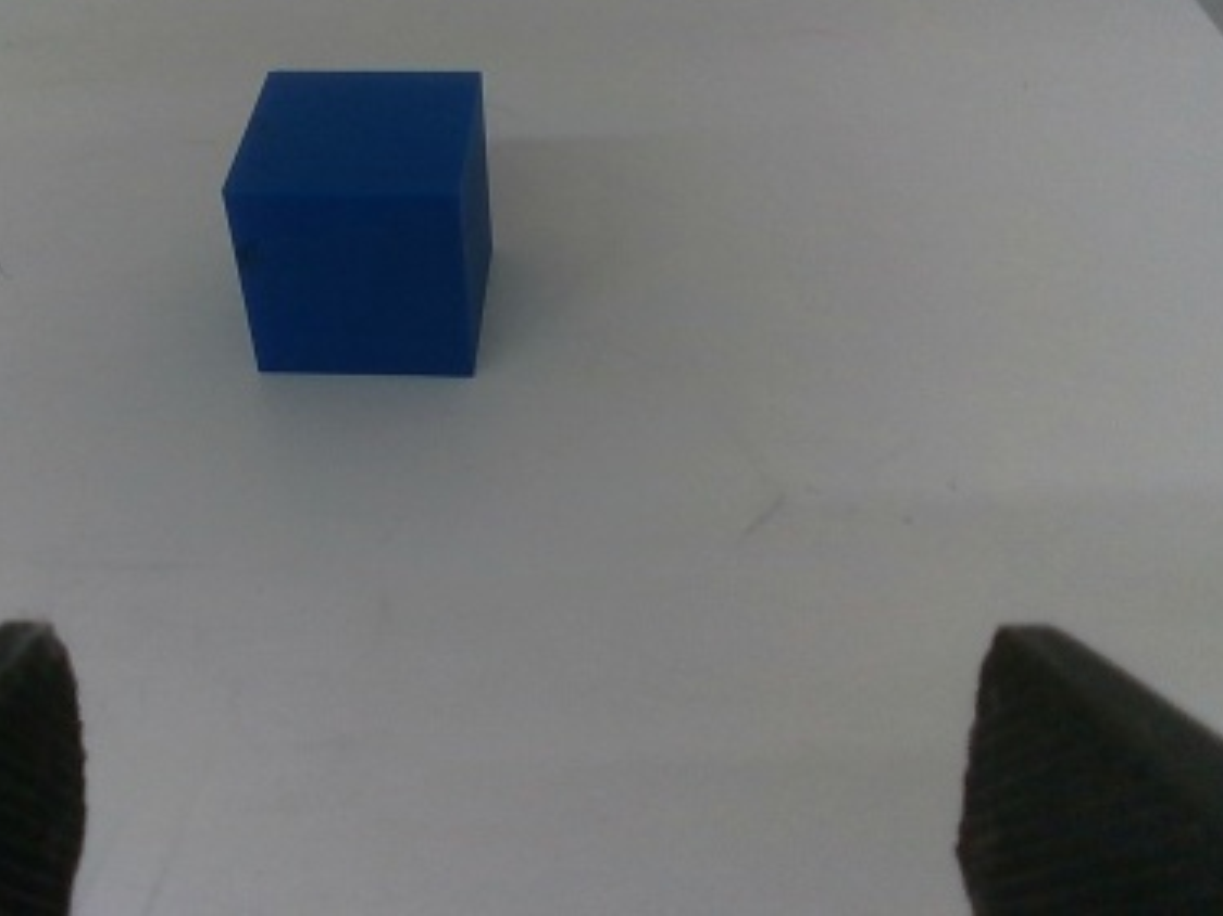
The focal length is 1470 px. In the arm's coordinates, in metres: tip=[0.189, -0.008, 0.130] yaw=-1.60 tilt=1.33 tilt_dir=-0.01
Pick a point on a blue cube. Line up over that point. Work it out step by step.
Blue cube: pixel (357, 223)
Where the gripper would land: below the image
Gap right in the image ≈ -0.031 m
Gap up in the image ≈ 0.191 m
Image right, in the arm's axes = (cos(yaw), sin(yaw)) = (cos(-1.60), sin(-1.60)) = (-0.029, -1.000)
Image up, in the arm's axes = (-sin(yaw), cos(yaw)) = (1.000, -0.029)
Move = gap right × image right + gap up × image up = -0.031 × (-0.029, -1.000) + 0.191 × (1.000, -0.029) = (0.192, 0.025) m
New position = tip + move = (0.189, -0.008) + (0.192, 0.025) = (0.381, 0.017) m
Distance to move = √(0.192² + 0.025²) = 0.194 m
Lined up to begin with (within 0.02 m)? 0.194 ≥ 0.02, so no
